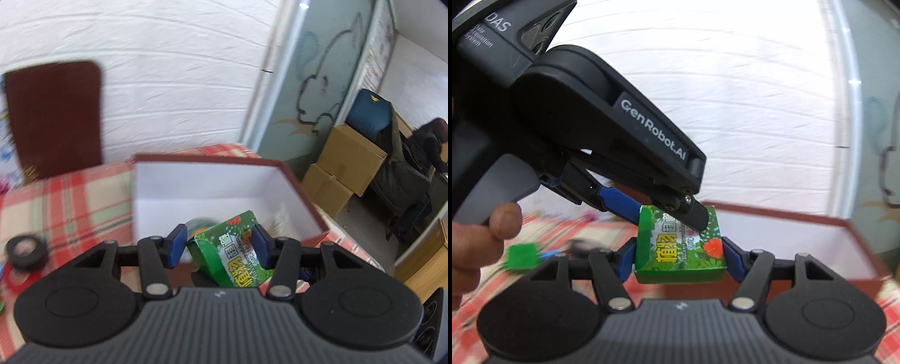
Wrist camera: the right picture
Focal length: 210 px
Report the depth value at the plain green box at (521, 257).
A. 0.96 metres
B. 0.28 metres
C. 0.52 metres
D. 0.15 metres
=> B
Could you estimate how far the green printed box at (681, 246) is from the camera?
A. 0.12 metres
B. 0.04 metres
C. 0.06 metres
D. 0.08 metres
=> A
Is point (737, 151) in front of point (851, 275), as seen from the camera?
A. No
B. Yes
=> A
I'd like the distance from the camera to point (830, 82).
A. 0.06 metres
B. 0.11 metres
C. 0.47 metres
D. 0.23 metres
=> C
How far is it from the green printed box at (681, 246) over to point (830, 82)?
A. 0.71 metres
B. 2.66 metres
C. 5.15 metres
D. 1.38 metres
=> A
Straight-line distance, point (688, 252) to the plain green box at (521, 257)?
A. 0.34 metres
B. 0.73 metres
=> A
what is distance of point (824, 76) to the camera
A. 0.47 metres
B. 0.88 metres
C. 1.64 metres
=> A
